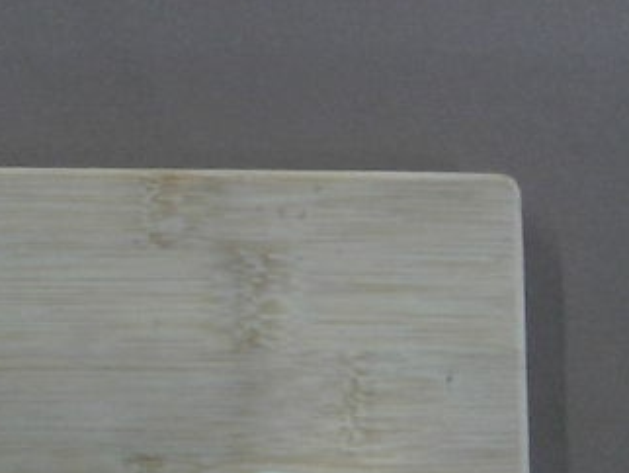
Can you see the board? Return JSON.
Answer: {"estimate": true}
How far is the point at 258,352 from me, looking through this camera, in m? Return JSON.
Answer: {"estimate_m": 0.168}
